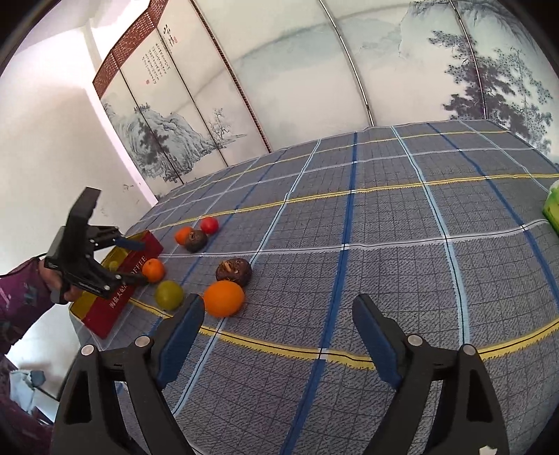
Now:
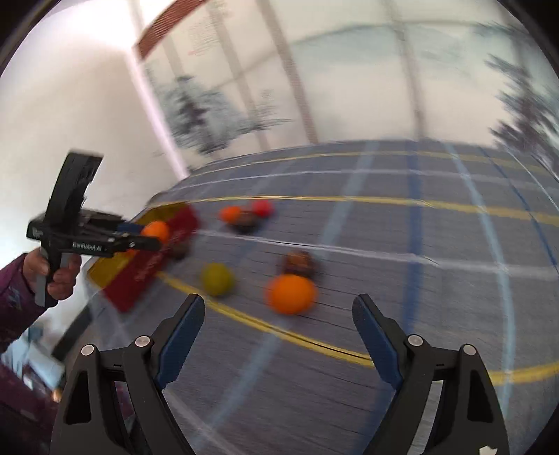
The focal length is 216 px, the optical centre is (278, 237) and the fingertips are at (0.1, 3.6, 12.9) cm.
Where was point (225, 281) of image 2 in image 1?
[175, 296]
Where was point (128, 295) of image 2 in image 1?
[105, 323]
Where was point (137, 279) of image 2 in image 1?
[112, 306]
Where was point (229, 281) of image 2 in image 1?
[179, 295]
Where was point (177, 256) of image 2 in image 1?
[142, 281]
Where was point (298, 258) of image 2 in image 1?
[230, 265]
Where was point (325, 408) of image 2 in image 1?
[259, 401]
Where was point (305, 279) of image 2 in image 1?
[236, 283]
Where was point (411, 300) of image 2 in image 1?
[341, 289]
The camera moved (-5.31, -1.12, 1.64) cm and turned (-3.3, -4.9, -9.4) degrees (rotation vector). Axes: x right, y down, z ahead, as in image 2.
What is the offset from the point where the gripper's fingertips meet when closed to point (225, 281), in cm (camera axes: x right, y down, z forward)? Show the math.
Same point in image 1: (175, 296)
Lens distortion: too large to triangulate
Depth ≈ 22.0 cm
Right of the camera ≈ -5.6 cm
Down from the camera ≈ 4.6 cm
Offset = (right, down, depth) − fingertips = (-5.6, 4.6, 22.0) − (0.1, 3.6, 12.9) = (-5.7, 1.0, 9.1) cm
Between the fingers? no
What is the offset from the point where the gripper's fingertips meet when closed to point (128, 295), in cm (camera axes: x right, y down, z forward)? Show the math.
Same point in image 1: (105, 323)
Lens distortion: too large to triangulate
Depth ≈ 26.1 cm
Right of the camera ≈ -22.9 cm
Down from the camera ≈ 8.8 cm
Offset = (right, down, depth) − fingertips = (-22.9, 8.8, 26.1) − (0.1, 3.6, 12.9) = (-23.0, 5.2, 13.2) cm
Between the fingers? no
